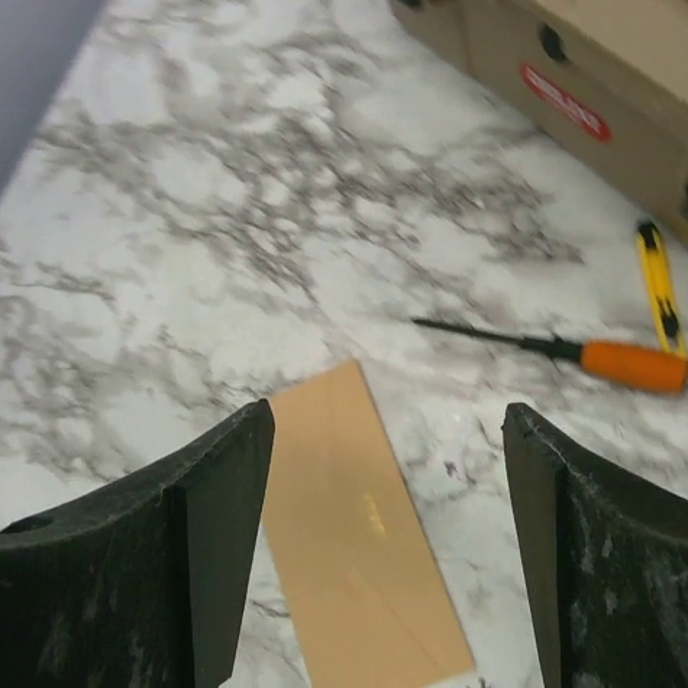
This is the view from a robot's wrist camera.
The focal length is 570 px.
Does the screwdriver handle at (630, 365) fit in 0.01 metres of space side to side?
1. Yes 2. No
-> 2. No
